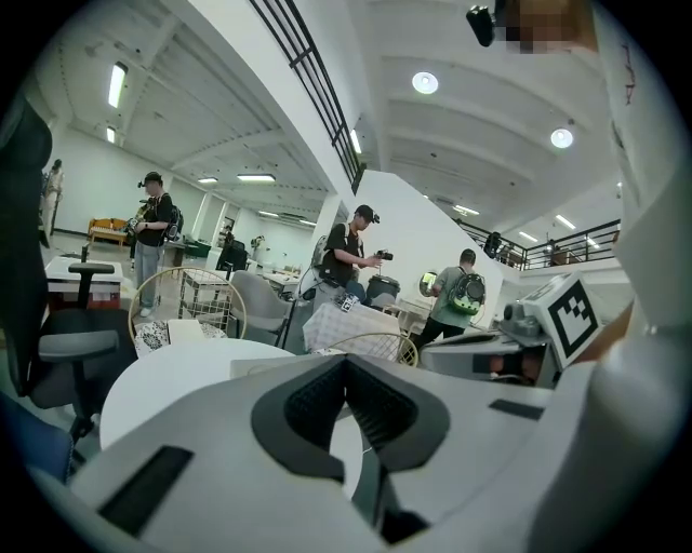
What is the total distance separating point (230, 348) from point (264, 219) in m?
6.547

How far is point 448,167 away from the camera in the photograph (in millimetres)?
4991

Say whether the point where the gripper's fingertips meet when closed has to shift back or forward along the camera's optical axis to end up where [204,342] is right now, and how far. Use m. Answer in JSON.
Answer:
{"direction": "forward", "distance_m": 0.244}

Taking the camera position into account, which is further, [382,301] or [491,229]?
[491,229]

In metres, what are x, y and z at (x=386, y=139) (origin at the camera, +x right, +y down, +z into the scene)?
(1.416, -4.609, 4.529)

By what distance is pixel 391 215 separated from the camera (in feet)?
11.811

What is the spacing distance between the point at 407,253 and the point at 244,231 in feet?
18.180

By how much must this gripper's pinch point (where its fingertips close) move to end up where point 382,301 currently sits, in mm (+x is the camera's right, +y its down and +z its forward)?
(619, 399, 2573)

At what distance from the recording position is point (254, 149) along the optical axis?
93.45 inches

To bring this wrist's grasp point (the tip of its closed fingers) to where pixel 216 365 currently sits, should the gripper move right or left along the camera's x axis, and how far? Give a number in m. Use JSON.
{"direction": "left", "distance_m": 0.315}

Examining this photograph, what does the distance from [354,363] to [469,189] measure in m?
8.518

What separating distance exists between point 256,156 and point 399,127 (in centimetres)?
453.9

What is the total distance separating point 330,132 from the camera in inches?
90.14

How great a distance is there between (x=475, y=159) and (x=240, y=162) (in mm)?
7064

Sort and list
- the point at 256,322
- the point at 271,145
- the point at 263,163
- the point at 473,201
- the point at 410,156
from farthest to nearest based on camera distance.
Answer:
the point at 473,201 → the point at 410,156 → the point at 263,163 → the point at 271,145 → the point at 256,322

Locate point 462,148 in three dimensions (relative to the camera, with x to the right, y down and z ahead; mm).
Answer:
(3848, -4165, 3857)

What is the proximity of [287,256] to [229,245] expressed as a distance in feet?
10.471

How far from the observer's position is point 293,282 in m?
2.733

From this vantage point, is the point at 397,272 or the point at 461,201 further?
the point at 461,201

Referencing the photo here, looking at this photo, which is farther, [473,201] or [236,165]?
[473,201]

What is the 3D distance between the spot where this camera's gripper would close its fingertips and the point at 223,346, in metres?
0.470

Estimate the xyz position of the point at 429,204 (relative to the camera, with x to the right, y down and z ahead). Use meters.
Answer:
(2.006, -1.669, 3.435)

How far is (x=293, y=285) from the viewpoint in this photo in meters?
2.796

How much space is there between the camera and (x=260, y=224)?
225.58 inches

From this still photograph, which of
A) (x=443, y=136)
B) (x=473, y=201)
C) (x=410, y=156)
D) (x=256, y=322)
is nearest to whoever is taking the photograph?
(x=256, y=322)

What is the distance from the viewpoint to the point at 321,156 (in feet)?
6.892

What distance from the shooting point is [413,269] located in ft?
11.105
